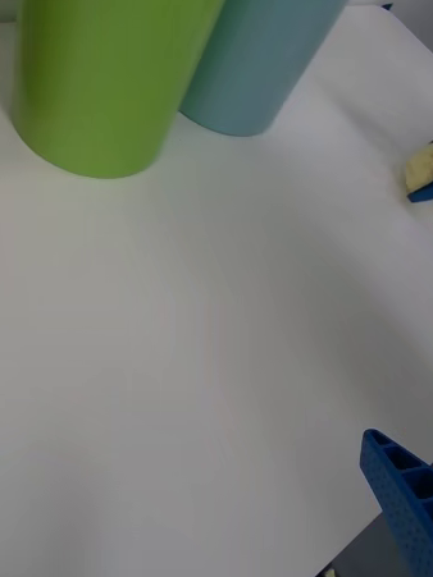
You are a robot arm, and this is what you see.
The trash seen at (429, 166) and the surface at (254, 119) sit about 22.9 centimetres from each other.
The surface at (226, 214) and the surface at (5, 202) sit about 20.6 centimetres from each other.
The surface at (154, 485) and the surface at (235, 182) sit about 32.8 centimetres from each other.
